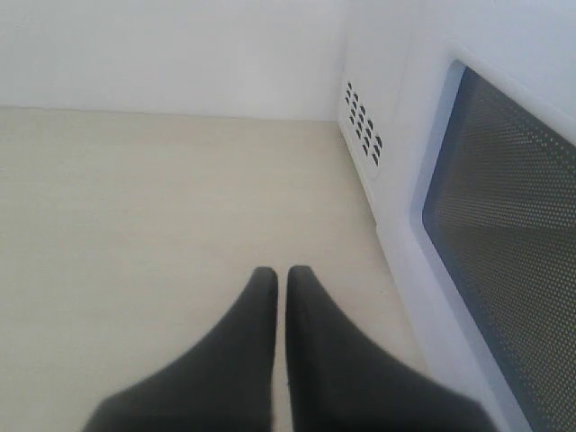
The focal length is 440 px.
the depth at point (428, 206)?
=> I'd say 349 mm.
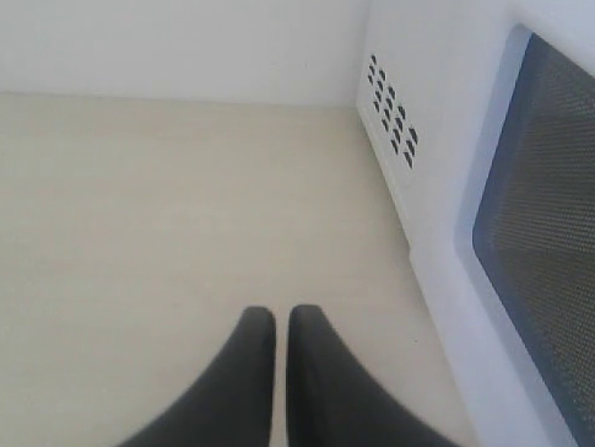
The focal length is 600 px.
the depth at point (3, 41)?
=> I'd say 639 mm.
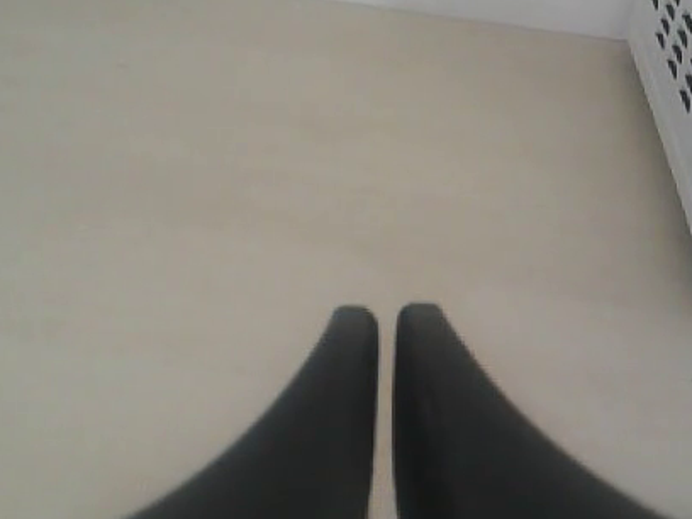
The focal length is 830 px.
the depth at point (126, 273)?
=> I'd say 416 mm.
